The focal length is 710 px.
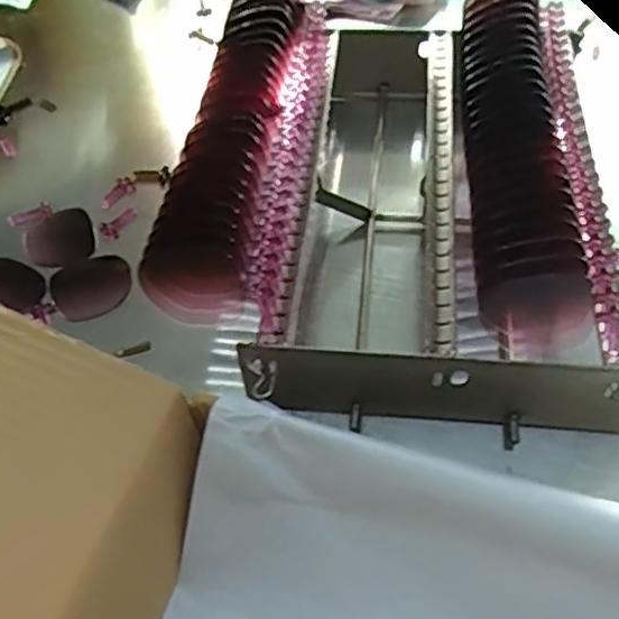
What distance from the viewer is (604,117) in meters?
0.57

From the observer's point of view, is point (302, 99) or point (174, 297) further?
point (302, 99)

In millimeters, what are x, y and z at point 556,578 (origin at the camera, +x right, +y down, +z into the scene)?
(124, 134, 357)

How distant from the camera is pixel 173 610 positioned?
407 mm

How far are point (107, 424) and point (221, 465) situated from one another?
0.216ft

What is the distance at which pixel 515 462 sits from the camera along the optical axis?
0.39 metres

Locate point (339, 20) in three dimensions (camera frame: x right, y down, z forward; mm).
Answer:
(30, -293, 716)

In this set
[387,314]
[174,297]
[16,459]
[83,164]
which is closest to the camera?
[16,459]

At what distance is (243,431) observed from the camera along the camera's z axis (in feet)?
1.20

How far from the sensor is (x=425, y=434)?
40.4 centimetres

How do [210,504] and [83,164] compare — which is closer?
[210,504]

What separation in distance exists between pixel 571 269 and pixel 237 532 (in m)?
0.23

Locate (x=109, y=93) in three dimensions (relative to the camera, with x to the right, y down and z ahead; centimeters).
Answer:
(-21.0, -22.6, 73.9)

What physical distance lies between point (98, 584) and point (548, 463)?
0.24 metres

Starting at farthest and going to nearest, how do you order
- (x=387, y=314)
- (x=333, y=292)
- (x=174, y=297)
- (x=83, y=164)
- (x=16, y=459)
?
1. (x=83, y=164)
2. (x=333, y=292)
3. (x=387, y=314)
4. (x=174, y=297)
5. (x=16, y=459)

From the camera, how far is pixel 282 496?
38.4 centimetres

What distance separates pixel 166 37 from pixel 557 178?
2.231 feet

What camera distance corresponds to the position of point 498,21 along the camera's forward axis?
1.600 ft

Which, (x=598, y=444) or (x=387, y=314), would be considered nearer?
(x=598, y=444)

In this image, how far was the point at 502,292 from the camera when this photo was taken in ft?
1.12

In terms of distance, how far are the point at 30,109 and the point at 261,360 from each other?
419 millimetres

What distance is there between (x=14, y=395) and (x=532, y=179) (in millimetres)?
288

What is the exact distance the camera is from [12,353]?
0.36 metres
